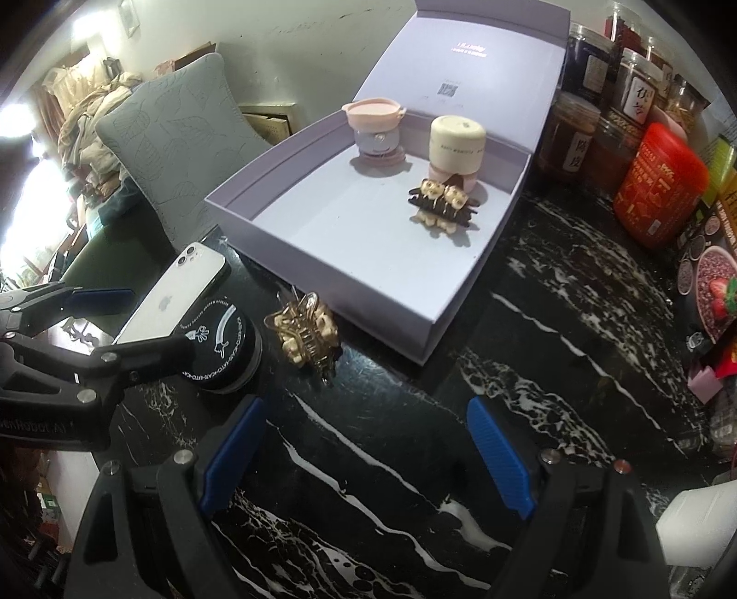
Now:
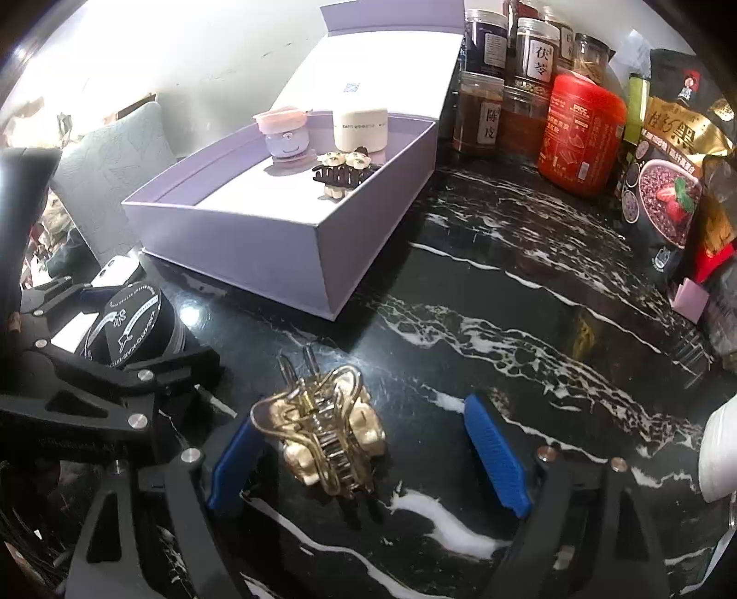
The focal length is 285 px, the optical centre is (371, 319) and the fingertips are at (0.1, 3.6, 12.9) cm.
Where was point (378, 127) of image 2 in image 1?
[476, 153]
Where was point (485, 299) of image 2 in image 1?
[539, 362]
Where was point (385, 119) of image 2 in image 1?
[483, 144]
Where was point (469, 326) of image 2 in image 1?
[521, 386]
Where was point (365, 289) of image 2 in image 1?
[448, 337]
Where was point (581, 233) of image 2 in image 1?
[634, 295]
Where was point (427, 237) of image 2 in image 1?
[505, 287]
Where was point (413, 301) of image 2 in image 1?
[485, 356]
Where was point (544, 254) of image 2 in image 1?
[596, 319]
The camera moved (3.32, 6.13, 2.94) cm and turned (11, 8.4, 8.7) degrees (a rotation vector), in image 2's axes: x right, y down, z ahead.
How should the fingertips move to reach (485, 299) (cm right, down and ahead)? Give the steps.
Same point in image 1: (539, 362)
Lens distortion: large, but it mostly cancels out here
Without the rotation = (539, 362) rotated by (-11, -8.4, -8.7) degrees = (500, 392)
Shift in y = 392 − 299 = 93 px
Pixels from centre = 392 − 319 = 73 px
Depth = (focal length × move down − pixels from centre × move ahead) ÷ shift = (285 × 6.13 − 73 × 2.94) ÷ 93 = (1747.05 − 214.62) ÷ 93 = 1532.43 ÷ 93 = 16.5 cm
Right of the camera ≈ 7.1 cm
Down from the camera ≈ -1.3 cm
Offset = (right, down, depth) − fingertips = (7.1, -1.3, 16.5) − (0.1, 3.6, 12.9) = (7.0, -4.9, 3.6) cm
Between the fingers? no
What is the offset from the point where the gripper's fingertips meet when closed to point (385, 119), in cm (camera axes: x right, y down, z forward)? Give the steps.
Same point in image 1: (483, 144)
Lens distortion: too large to triangulate
Depth by eye ≈ 21.6 cm
Right of the camera ≈ 1.3 cm
Down from the camera ≈ -18.6 cm
Offset = (right, down, depth) − fingertips = (1.3, -18.6, 21.6) − (0.1, 3.6, 12.9) = (1.2, -22.2, 8.7) cm
Between the fingers? no
